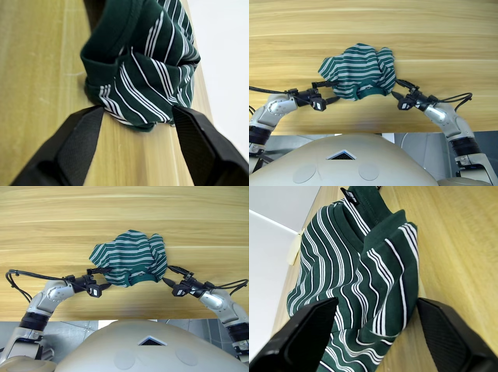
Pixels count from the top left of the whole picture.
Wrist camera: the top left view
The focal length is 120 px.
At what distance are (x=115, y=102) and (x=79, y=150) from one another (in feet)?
0.218

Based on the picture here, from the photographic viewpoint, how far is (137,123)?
0.441ft

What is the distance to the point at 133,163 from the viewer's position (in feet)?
0.490

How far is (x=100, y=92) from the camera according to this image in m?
0.108

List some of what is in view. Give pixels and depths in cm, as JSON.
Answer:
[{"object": "shirt", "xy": [136, 89], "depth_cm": 13.8}]

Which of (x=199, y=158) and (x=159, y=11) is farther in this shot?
(x=159, y=11)

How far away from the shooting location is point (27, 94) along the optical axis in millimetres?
89

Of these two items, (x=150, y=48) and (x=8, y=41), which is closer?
(x=8, y=41)

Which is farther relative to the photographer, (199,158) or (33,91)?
(33,91)

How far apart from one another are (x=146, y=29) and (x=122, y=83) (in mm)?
59

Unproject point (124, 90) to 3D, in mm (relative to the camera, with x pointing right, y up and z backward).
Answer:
(-1, 10, -131)

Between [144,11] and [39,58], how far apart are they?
97mm

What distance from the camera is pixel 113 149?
132 mm

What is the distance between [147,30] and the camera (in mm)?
119

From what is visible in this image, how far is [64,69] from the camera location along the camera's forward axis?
0.106 metres

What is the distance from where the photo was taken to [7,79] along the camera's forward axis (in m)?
0.084

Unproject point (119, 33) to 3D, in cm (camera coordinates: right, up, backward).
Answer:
(-0.5, 5.3, -9.5)
